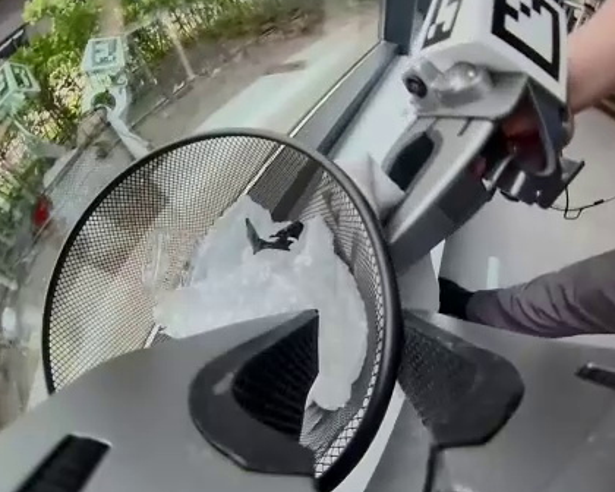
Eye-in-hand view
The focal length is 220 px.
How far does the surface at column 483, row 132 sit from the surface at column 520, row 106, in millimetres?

Around 24 millimetres

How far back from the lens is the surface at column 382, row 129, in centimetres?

Around 47 centimetres

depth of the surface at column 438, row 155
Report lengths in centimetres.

Around 9 centimetres

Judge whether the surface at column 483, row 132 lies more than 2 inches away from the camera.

Yep

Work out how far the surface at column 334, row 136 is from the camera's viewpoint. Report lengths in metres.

Around 0.47 metres

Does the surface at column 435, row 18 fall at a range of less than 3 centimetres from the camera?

Nope

